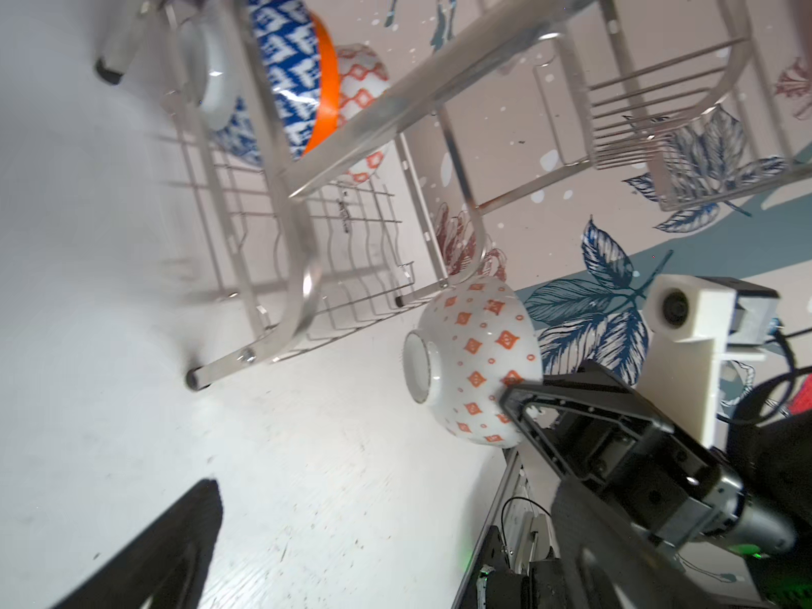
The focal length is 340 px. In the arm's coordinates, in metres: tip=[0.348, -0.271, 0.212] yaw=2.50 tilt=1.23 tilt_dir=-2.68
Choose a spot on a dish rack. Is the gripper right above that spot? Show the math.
Dish rack: pixel (347, 290)
Where the gripper would land: (111, 509)
Gap right in the picture ≈ 0.174 m
Gap up in the picture ≈ 0.221 m
Picture right, in the arm's axes = (cos(yaw), sin(yaw)) = (cos(2.50), sin(2.50)) = (-0.801, 0.598)
Picture up, in the arm's axes = (-sin(yaw), cos(yaw)) = (-0.598, -0.801)
Move = gap right × picture right + gap up × picture up = 0.174 × (-0.801, 0.598) + 0.221 × (-0.598, -0.801) = (-0.272, -0.073) m
Goal = tip + move = (0.348, -0.271) + (-0.272, -0.073) = (0.076, -0.344) m
Length of the move = √((-0.272)² + (-0.073)²) = 0.282 m
Lined up (within 0.02 m)? 0.282 ≥ 0.02, so no
